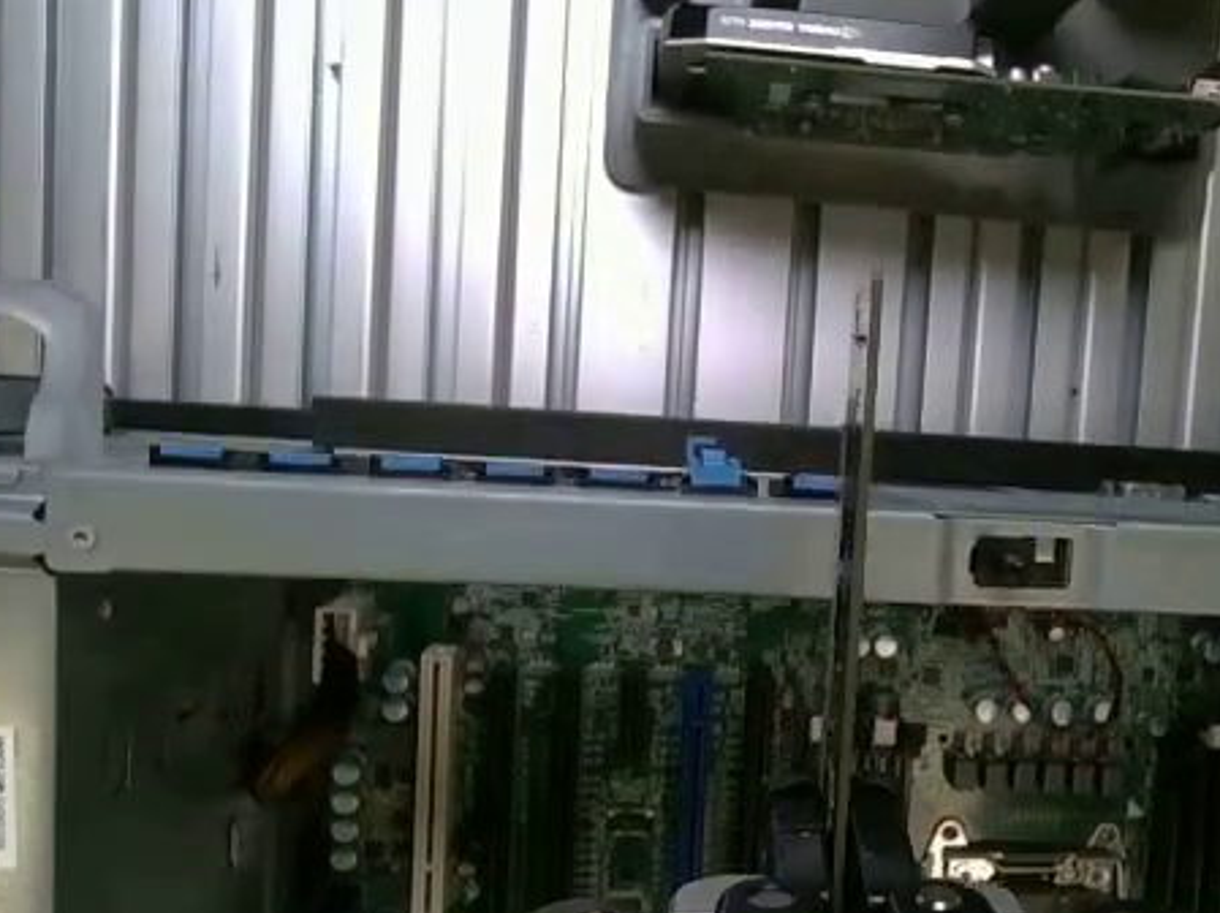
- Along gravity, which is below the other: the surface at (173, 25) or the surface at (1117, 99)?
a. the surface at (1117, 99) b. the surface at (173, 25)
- b
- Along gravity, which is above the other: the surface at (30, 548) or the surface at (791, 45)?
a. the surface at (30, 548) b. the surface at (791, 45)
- a
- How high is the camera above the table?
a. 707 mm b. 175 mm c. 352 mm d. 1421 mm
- c
